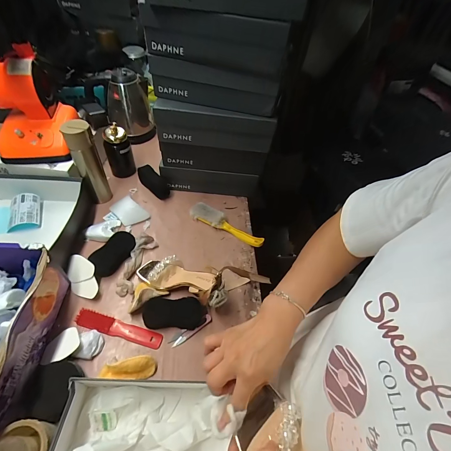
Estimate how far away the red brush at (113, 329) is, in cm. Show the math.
Opposite edges: (76, 315), (161, 343)
Physical size across the line of sight ≈ 19.3 cm
Size in the image = √((161 - 76)² + (343 - 315)²) = 89 px
Focal length ≈ 270 px
Distance = focal length · physical size / size in the image = 270 · 19.3 / 89 = 58.6 cm
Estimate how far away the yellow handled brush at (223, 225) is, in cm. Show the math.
Opposite edges: (192, 207), (263, 241)
Physical size across the line of sight ≈ 23.0 cm
Size in the image = √((263 - 192)² + (241 - 207)²) = 79 px
Distance = focal length · physical size / size in the image = 270 · 23.0 / 79 = 78.6 cm
